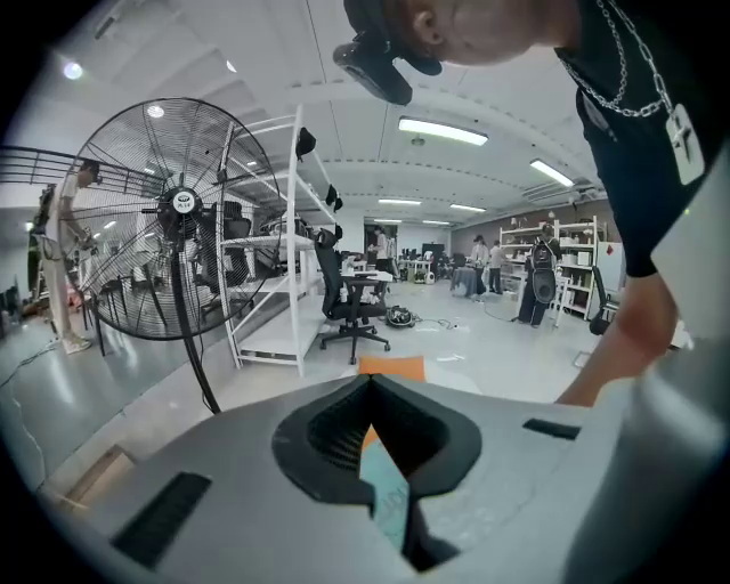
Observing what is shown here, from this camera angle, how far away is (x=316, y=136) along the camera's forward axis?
7.314 feet

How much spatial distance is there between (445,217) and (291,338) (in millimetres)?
5682

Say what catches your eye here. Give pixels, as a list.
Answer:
- big standing fan [181, 216]
- book [388, 493]
- office chair [343, 302]

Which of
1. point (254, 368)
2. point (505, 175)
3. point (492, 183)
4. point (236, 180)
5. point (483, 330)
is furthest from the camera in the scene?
point (492, 183)

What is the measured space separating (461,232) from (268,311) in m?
6.251

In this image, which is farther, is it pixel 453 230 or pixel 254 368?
pixel 453 230

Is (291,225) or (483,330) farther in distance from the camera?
(483,330)

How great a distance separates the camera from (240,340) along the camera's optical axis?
1.314 meters

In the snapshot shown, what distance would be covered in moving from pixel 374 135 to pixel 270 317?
127.70 inches

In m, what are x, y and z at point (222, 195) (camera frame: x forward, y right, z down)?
(0.941, -1.080, -0.716)

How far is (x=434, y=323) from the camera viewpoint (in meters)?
2.397

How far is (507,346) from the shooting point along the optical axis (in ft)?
5.430

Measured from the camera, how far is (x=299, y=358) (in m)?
1.211

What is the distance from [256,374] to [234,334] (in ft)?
1.241

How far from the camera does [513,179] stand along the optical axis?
2.987m

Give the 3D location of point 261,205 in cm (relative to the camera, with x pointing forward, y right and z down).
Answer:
(154.4, -114.4, -92.3)

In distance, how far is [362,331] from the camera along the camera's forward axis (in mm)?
1736

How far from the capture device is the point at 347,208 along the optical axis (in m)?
5.121
